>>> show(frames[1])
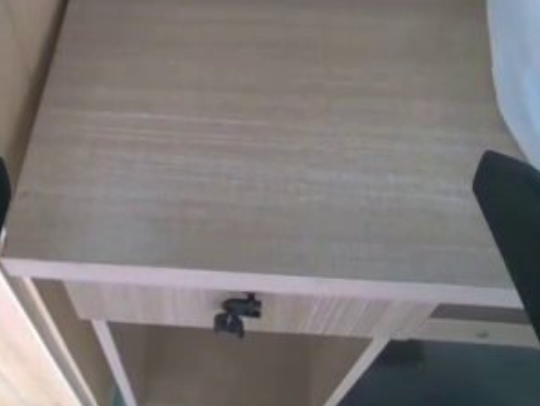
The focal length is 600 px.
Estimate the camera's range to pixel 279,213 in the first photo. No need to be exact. Around 43 cm
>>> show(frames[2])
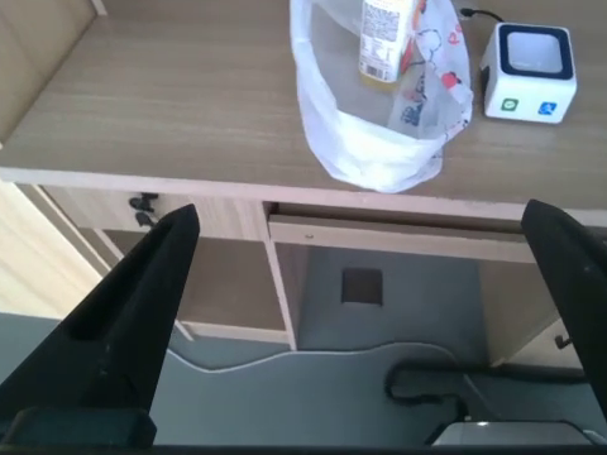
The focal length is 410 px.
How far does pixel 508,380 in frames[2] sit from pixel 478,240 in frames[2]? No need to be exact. Around 67 cm
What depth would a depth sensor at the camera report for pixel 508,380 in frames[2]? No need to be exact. Around 102 cm
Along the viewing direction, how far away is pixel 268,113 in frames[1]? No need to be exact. Around 48 cm
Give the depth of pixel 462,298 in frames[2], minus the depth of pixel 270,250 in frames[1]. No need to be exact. 74 cm
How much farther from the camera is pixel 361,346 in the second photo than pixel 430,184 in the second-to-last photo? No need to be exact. 63 cm
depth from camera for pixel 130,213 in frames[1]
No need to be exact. Around 41 cm
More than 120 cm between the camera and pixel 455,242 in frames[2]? No
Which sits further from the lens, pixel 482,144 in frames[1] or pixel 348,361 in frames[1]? Pixel 348,361 in frames[1]
